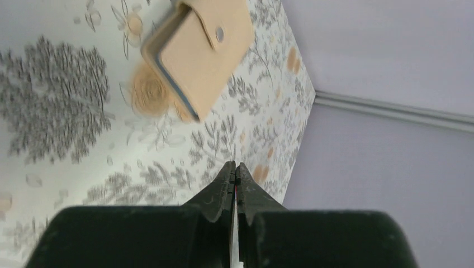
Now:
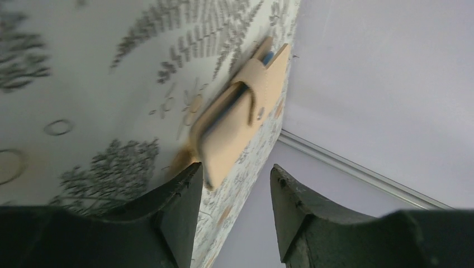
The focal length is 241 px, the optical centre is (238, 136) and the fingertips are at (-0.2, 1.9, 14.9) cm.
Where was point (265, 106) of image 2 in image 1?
[223, 27]
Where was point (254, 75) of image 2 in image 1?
out of view
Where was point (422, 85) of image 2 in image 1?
out of view
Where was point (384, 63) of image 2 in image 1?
out of view
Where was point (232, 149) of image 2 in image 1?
[207, 78]
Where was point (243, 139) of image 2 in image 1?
[216, 67]
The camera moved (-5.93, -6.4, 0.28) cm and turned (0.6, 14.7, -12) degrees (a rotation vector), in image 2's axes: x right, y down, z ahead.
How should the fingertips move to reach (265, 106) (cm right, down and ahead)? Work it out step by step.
Same point in image 1: (223, 27)
Lens distortion: small
Without the rotation = (223, 27) rotated by (-0.6, -14.7, 12) degrees = (183, 19)
Parallax in y = 19 − 106 = -87 px
Pixels from centre = 19 − 136 = -117 px
Depth = (focal length × move down − pixels from centre × move ahead) / parallax = (241 × (-6.4) − (-117) × 0.28) / (-87) = (-1542.4 − (-32.76)) / (-87) = -1509.64 / (-87) = 17.4 cm
Right of the camera = (x − centre x) × depth / focal length = (265 − 238) × 17.4 / 241 = 1.9 cm
Down from the camera = (y − centre y) × depth / focal length = (106 − 136) × 17.4 / 241 = -2.2 cm
From the fingertips = (right, down, depth) − fingertips = (1.9, -2.2, 17.4) − (-0.2, 1.9, 14.9) = (2.1, -4.1, 2.5) cm
Would closing now pinch that exact spot? no
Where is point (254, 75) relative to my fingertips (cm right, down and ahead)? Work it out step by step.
Same point in image 1: out of view, so can't triangulate
Estimated depth ≈ 14.6 cm
Right of the camera = (x − centre x) × depth / focal length = (254 − 238) × 14.6 / 241 = 1.0 cm
Down from the camera = (y − centre y) × depth / focal length = (75 − 136) × 14.6 / 241 = -3.7 cm
From the fingertips = (right, down, depth) − fingertips = (1.0, -3.7, 14.6) − (-0.2, 1.9, 14.9) = (1.2, -5.6, -0.3) cm
Would closing now pinch that exact spot? no
